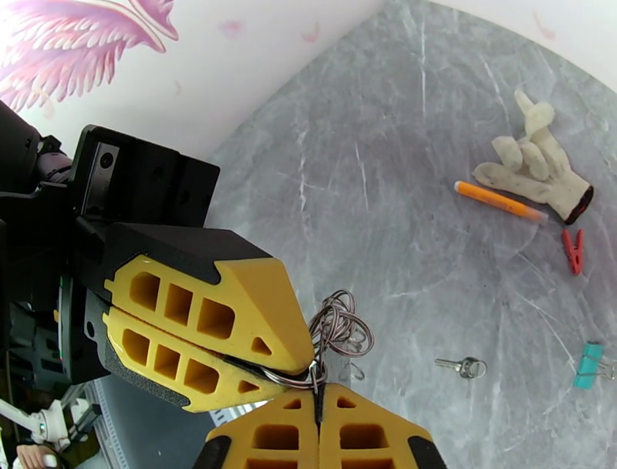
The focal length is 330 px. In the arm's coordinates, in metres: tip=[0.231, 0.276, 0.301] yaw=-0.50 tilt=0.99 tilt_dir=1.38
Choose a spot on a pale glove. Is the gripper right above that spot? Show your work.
Pale glove: at (536, 171)
Spot straight below the gripper: (428, 378)
Error right in the image ~ 0.178 m
Error up in the image ~ 0.217 m
Image right, in the arm's axes = (cos(yaw), sin(yaw)) = (cos(-0.50), sin(-0.50)) = (0.878, -0.479)
Image up, in the arm's axes = (-sin(yaw), cos(yaw)) = (0.479, 0.878)
Move = error right * image right + error up * image up = 0.178 * (0.878, -0.479) + 0.217 * (0.479, 0.878) = (0.260, 0.105) m
Goal = tip + move = (0.231, 0.276) + (0.260, 0.105) = (0.491, 0.381) m
Distance to move = sqrt(0.260**2 + 0.105**2) = 0.280 m
Lined up (within 0.02 m)? 0.280 >= 0.02, so no
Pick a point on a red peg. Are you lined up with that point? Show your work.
Red peg: at (573, 251)
Spot straight below the gripper: (428, 378)
Error right in the image ~ 0.200 m
Error up in the image ~ 0.109 m
Image right, in the arm's axes = (cos(yaw), sin(yaw)) = (cos(-0.50), sin(-0.50)) = (0.878, -0.479)
Image up, in the arm's axes = (-sin(yaw), cos(yaw)) = (0.479, 0.878)
Move = error right * image right + error up * image up = 0.200 * (0.878, -0.479) + 0.109 * (0.479, 0.878) = (0.228, 0.000) m
Goal = tip + move = (0.231, 0.276) + (0.228, 0.000) = (0.459, 0.276) m
Distance to move = sqrt(0.228**2 + 0.000**2) = 0.228 m
Lined up (within 0.02 m)? 0.228 >= 0.02, so no
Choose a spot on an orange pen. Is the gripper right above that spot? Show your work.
Orange pen: at (472, 191)
Spot straight below the gripper: (428, 378)
Error right in the image ~ 0.086 m
Error up in the image ~ 0.216 m
Image right, in the arm's axes = (cos(yaw), sin(yaw)) = (cos(-0.50), sin(-0.50)) = (0.878, -0.479)
Image up, in the arm's axes = (-sin(yaw), cos(yaw)) = (0.479, 0.878)
Move = error right * image right + error up * image up = 0.086 * (0.878, -0.479) + 0.216 * (0.479, 0.878) = (0.179, 0.148) m
Goal = tip + move = (0.231, 0.276) + (0.179, 0.148) = (0.410, 0.424) m
Distance to move = sqrt(0.179**2 + 0.148**2) = 0.232 m
Lined up (within 0.02 m)? 0.232 >= 0.02, so no
